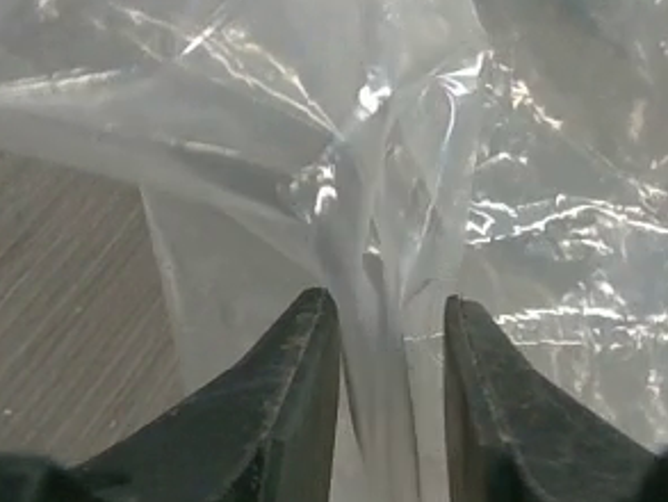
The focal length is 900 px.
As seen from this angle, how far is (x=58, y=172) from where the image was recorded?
36.9 centimetres

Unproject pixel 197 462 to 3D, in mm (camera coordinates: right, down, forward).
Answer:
(-13, 20, 87)

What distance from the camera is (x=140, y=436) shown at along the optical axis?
0.304 ft

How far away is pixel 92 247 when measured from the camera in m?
0.36

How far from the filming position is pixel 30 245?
0.35m

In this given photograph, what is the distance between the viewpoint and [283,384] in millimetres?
116

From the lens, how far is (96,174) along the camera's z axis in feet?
1.20

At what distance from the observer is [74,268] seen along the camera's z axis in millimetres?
351

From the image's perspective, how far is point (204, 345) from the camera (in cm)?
34.7

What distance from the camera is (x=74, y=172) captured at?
37.0 centimetres
